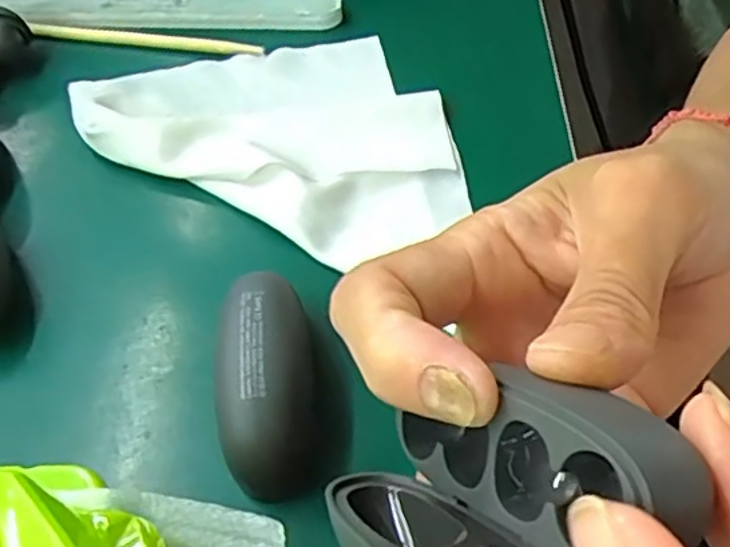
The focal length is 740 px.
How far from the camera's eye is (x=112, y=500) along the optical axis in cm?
17.4

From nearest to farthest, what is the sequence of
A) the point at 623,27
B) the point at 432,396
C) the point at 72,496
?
1. the point at 432,396
2. the point at 72,496
3. the point at 623,27

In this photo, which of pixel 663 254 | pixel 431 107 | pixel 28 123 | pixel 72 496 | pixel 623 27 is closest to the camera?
pixel 663 254

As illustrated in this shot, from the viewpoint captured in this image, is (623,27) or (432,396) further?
(623,27)

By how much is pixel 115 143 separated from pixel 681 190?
0.697 feet

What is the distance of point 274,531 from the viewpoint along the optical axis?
0.17m

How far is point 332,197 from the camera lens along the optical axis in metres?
0.27

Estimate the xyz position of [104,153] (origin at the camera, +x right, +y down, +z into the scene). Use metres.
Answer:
(-0.098, -0.045, 0.297)

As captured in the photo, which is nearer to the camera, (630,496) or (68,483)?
(630,496)

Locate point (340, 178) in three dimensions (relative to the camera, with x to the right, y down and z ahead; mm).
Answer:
(-8, -34, 275)

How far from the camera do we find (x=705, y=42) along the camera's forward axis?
1.21 meters

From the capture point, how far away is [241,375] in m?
0.20

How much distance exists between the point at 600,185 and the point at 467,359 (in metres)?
0.06

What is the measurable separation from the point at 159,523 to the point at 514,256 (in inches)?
4.08

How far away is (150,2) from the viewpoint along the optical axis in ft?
1.18

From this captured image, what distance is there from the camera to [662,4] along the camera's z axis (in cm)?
161.2

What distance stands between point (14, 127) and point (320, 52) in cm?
13.2

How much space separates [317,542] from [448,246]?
0.292 ft

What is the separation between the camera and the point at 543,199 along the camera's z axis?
0.18 m

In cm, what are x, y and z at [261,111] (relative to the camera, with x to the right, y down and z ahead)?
(-4.0, -6.3, 30.4)

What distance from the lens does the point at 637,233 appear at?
154 mm

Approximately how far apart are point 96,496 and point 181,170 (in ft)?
0.47

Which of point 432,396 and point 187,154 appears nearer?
point 432,396
